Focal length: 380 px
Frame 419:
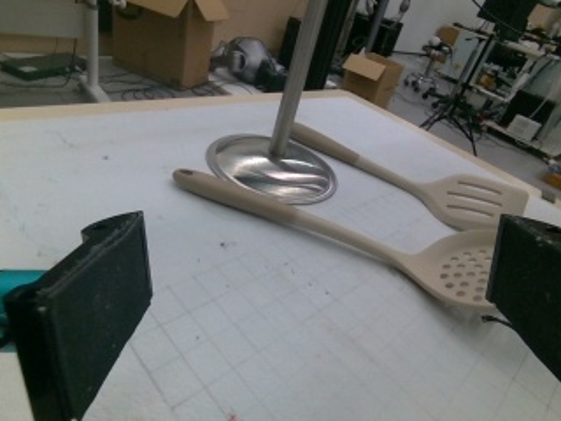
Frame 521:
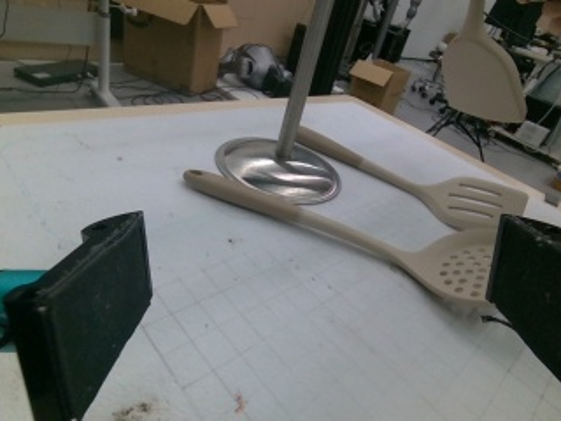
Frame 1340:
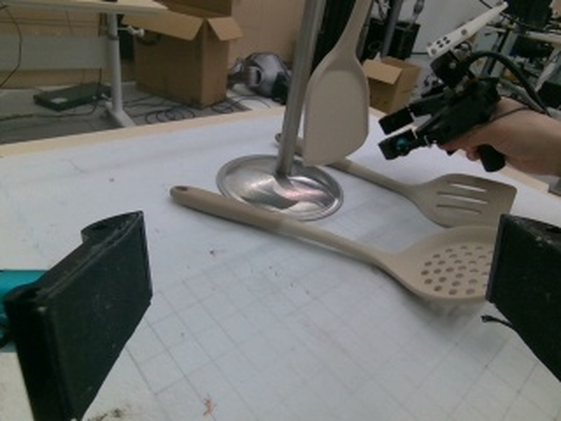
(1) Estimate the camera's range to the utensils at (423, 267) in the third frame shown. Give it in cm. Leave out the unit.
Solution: 35.1
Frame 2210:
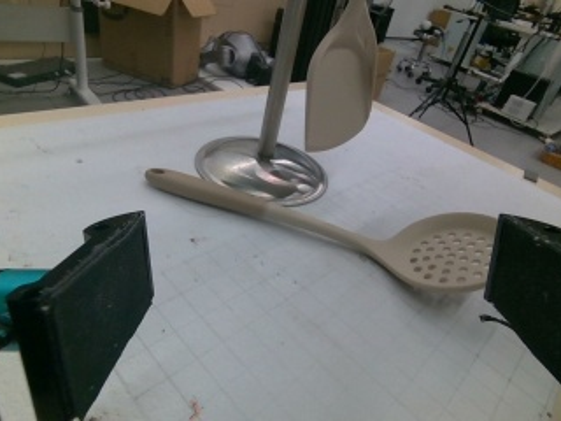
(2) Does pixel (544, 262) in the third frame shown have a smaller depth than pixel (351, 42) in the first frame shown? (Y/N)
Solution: Y
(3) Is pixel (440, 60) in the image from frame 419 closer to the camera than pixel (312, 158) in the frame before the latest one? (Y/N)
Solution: N
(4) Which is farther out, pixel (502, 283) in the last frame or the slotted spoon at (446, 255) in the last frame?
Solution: slotted spoon at (446, 255) in the last frame
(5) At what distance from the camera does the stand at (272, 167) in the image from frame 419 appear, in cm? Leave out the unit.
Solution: 41.8
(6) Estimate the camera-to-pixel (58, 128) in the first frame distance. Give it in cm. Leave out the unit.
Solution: 38.4
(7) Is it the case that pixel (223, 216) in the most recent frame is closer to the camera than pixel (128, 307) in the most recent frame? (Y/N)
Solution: N
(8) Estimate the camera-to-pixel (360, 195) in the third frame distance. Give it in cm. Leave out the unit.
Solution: 46.6
